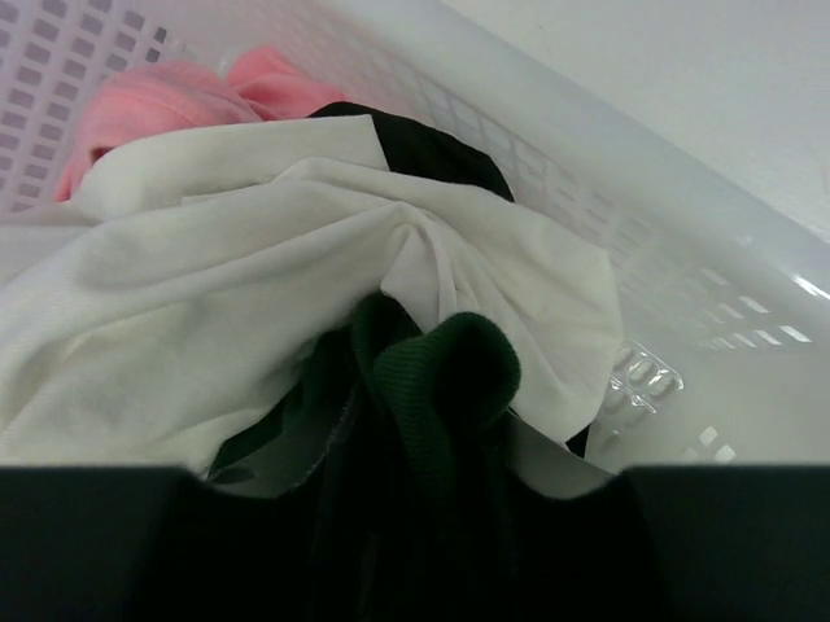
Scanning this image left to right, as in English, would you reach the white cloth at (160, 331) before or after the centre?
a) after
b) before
b
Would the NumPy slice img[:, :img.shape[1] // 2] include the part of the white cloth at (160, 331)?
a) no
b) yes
b
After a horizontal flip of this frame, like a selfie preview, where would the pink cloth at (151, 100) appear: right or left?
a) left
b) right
b
